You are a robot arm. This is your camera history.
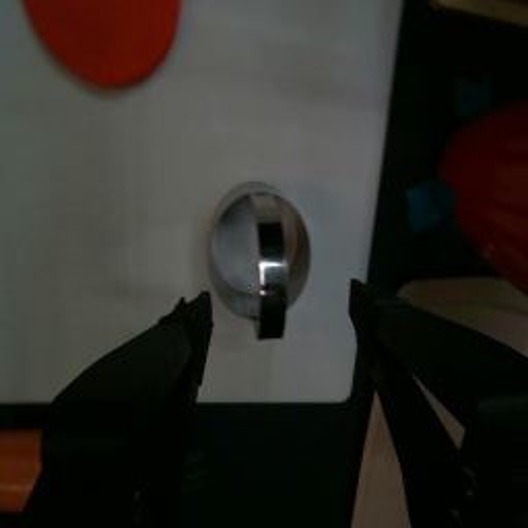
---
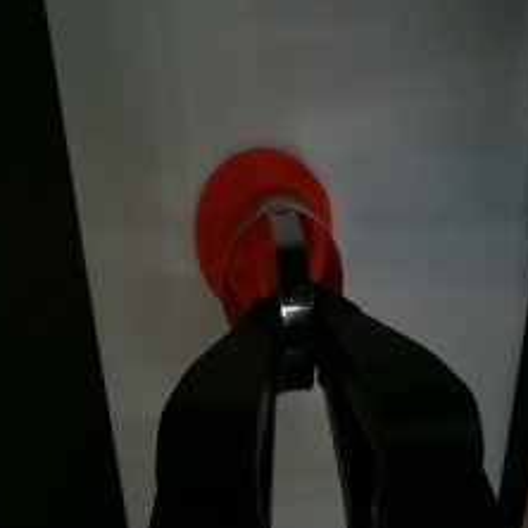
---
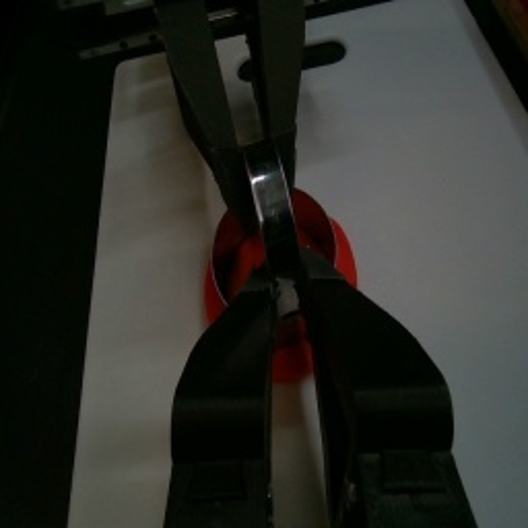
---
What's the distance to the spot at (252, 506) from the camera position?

6.5 centimeters, roughly.

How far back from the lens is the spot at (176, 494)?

It's 6.6 centimeters away.

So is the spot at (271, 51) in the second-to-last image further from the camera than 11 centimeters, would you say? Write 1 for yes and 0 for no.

1

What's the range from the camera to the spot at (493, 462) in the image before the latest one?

About 28.0 centimeters from the camera.

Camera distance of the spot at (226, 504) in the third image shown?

6.5 centimeters or so.

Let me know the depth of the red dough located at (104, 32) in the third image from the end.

It's roughly 18.0 centimeters from the lens.

